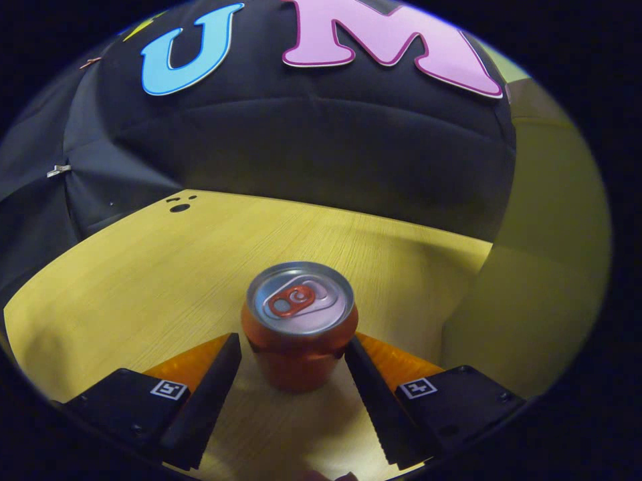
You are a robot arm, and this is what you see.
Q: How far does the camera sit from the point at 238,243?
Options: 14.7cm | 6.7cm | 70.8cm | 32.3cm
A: 32.3cm
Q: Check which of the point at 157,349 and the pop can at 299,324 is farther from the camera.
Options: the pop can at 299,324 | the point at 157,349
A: the point at 157,349
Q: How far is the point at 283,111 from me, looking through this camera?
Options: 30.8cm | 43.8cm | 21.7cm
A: 30.8cm
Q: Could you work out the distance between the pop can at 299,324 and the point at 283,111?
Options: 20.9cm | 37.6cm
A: 37.6cm
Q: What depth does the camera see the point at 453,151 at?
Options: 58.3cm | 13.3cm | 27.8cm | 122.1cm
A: 27.8cm
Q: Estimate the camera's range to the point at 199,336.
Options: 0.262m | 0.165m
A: 0.165m
